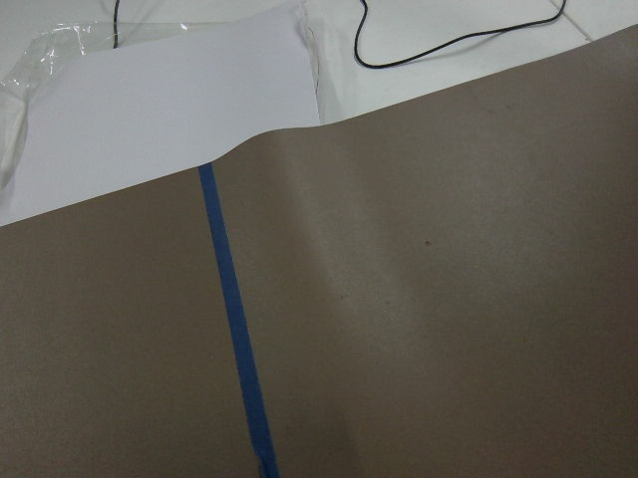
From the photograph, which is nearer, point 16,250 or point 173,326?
point 173,326

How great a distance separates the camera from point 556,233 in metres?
0.270

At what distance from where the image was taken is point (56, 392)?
261 millimetres

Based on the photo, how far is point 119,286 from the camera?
11.43 inches

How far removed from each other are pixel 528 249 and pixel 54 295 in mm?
292

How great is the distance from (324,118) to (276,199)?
0.209m

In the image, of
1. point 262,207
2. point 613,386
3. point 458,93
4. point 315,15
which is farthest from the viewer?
point 315,15

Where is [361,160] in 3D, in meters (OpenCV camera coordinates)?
(0.029, -0.055, 0.316)

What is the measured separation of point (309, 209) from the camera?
300mm

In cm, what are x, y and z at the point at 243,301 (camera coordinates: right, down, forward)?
(-4.5, 3.5, 27.3)

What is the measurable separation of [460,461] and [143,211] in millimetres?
246

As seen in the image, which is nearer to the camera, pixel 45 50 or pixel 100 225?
pixel 100 225

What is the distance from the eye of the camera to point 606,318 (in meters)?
0.242

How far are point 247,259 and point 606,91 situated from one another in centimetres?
27.1

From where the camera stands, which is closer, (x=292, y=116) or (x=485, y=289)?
(x=485, y=289)

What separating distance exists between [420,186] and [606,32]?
37.0cm

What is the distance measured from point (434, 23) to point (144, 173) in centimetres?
37.2

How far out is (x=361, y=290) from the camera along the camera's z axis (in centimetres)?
26.7

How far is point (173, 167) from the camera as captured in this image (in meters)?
0.462

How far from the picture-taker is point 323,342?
0.255 metres

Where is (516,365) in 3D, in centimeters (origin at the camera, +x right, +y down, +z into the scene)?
(10.0, 6.3, 23.6)

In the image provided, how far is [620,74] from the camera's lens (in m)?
0.325

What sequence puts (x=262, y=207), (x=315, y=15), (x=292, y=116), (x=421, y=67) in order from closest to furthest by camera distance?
(x=262, y=207)
(x=292, y=116)
(x=421, y=67)
(x=315, y=15)
